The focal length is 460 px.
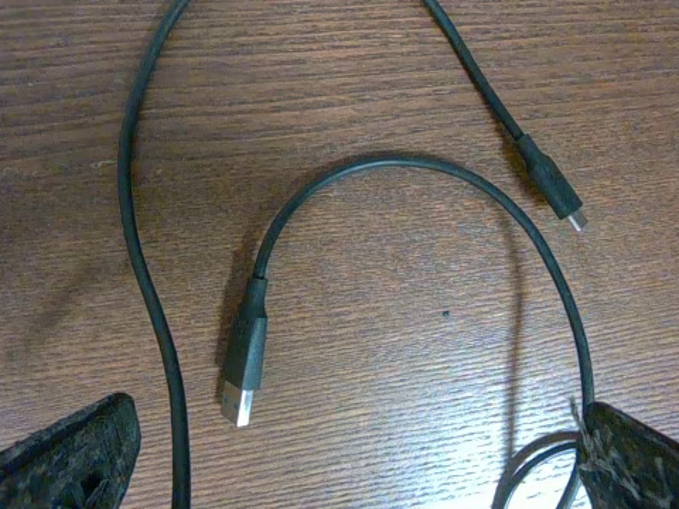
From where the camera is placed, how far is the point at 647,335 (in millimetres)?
188

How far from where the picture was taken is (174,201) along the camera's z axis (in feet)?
0.54

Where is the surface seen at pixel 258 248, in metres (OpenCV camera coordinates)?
(-0.029, -0.002, 0.168)

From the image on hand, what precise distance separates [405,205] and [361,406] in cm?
7.8

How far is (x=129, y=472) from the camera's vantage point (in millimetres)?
94

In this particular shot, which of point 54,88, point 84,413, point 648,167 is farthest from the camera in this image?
point 648,167

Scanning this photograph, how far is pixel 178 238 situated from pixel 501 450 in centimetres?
14.8

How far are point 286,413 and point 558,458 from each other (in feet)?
0.37

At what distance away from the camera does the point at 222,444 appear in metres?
0.17

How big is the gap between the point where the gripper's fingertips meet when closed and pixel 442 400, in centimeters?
9.2

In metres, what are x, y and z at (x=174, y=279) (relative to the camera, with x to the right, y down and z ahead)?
(-0.058, 0.009, 0.165)

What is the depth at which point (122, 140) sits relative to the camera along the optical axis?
0.527 ft

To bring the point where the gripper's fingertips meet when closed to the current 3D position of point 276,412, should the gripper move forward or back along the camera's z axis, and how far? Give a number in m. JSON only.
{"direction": "forward", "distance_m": 0.074}

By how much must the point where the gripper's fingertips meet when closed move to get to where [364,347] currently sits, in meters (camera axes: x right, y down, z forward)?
(0.005, 0.000, 0.078)

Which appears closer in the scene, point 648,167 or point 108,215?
point 108,215

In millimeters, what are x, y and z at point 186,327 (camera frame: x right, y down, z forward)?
(-54, 26, 165)

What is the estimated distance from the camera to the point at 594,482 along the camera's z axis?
8.6 cm

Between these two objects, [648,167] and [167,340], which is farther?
[648,167]

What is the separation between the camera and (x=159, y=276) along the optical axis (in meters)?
0.16

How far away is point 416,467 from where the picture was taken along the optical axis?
17.6cm

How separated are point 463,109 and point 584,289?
0.292ft

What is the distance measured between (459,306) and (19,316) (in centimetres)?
15.5

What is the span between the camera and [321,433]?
0.17m

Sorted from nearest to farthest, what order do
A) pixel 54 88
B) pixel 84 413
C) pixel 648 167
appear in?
1. pixel 84 413
2. pixel 54 88
3. pixel 648 167

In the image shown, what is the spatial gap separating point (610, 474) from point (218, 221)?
5.37 inches

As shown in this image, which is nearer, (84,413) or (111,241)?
(84,413)

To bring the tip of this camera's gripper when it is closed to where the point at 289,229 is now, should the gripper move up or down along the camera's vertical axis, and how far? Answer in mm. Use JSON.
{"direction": "up", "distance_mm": 44}
